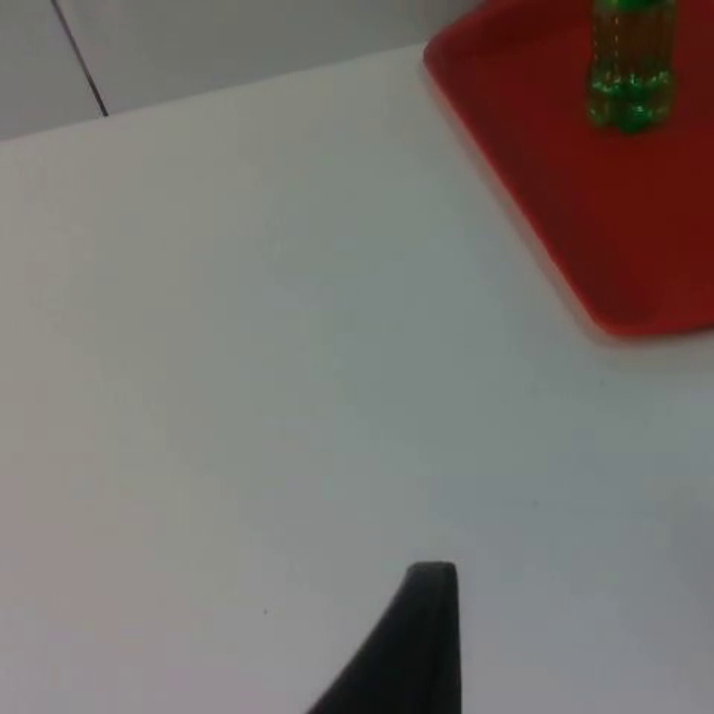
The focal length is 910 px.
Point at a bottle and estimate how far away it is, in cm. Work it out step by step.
Position in the image: (629, 88)
Edge pixels: (590, 64), (672, 66)
Size in pixels = sqrt((672 - 590)**2 + (66 - 64)**2) = 82 px
Actual size ~ 5.5 cm
Depth = focal length * actual size / size in pixels = 910 * 5.5 / 82 = 61.0 cm
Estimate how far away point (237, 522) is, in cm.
46.7
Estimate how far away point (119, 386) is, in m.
0.53
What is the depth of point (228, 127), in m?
0.69
